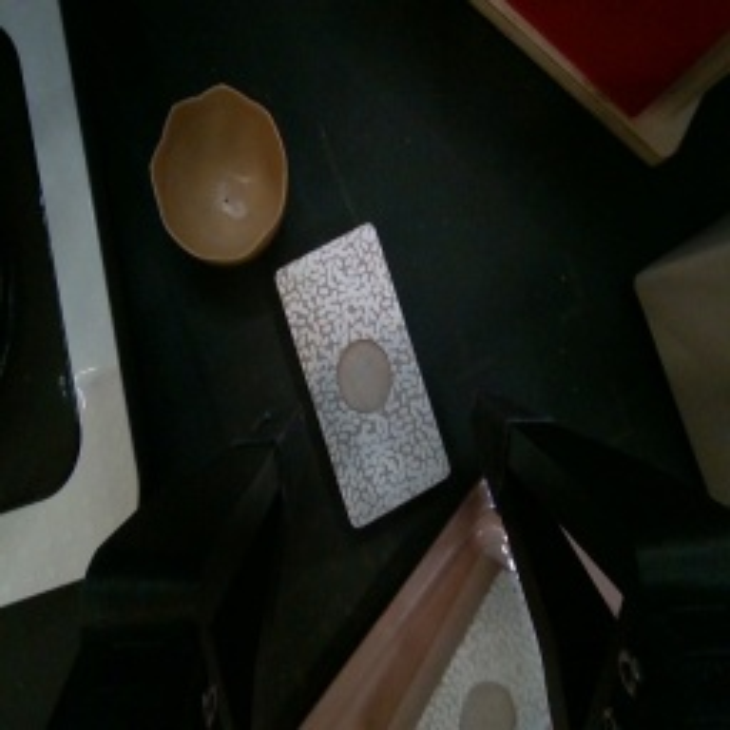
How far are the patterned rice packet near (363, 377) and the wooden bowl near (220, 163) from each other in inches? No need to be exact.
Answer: Measured in 3D, the distance from the patterned rice packet near (363, 377) to the wooden bowl near (220, 163) is 3 inches.
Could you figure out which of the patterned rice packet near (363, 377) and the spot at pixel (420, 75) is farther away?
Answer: Between the patterned rice packet near (363, 377) and the spot at pixel (420, 75), the greater distance from the camera belongs to the spot at pixel (420, 75).
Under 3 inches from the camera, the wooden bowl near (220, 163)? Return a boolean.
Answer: False
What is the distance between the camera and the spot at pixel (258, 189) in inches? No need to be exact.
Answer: From the viewpoint of this photo, the spot at pixel (258, 189) is 6 inches away.
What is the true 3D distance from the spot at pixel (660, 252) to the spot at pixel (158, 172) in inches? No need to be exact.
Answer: The estimated distance from the spot at pixel (158, 172) to the spot at pixel (660, 252) is 7 inches.
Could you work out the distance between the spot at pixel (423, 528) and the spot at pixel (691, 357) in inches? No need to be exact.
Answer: Measured point to point, the spot at pixel (423, 528) and the spot at pixel (691, 357) are 4 inches apart.
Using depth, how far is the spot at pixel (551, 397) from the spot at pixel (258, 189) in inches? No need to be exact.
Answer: The vector from the spot at pixel (551, 397) to the spot at pixel (258, 189) has a length of 5 inches.
